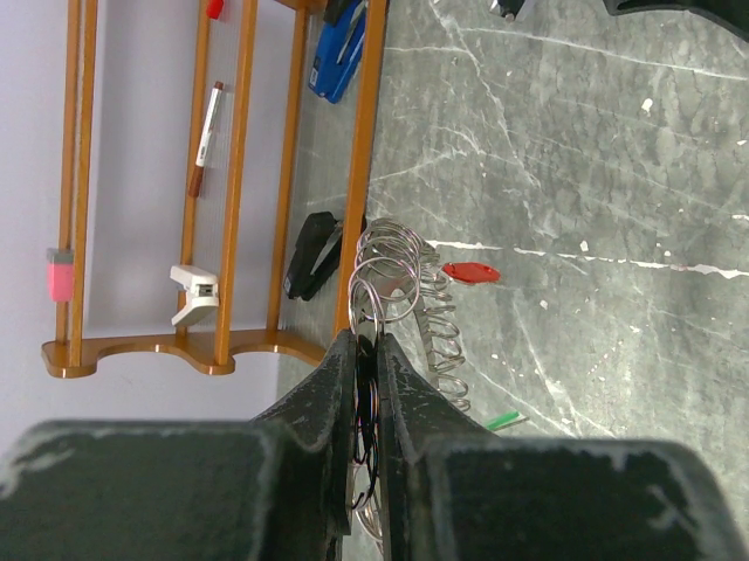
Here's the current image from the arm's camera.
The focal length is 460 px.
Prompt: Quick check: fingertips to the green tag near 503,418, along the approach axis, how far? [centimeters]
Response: approx. 9.7 cm

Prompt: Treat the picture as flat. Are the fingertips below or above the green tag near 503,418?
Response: above

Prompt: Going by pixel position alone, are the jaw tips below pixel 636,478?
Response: no

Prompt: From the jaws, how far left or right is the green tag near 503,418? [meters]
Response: right: 0.118 m

